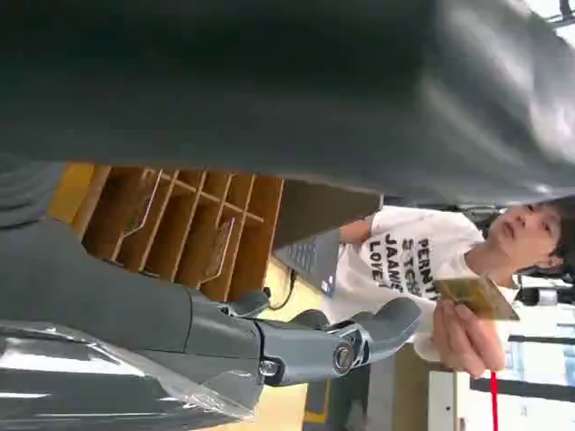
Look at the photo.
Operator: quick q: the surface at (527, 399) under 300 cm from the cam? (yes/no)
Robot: No.
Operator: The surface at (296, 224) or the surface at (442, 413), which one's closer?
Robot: The surface at (296, 224).
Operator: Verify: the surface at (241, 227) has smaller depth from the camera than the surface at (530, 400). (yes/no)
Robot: Yes.
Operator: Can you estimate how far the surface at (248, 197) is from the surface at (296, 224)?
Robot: 16 cm.
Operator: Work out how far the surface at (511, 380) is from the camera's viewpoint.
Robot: 425 cm.
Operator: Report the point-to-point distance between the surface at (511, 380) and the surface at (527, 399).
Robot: 23 cm.
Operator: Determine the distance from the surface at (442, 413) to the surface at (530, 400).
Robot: 271 cm.
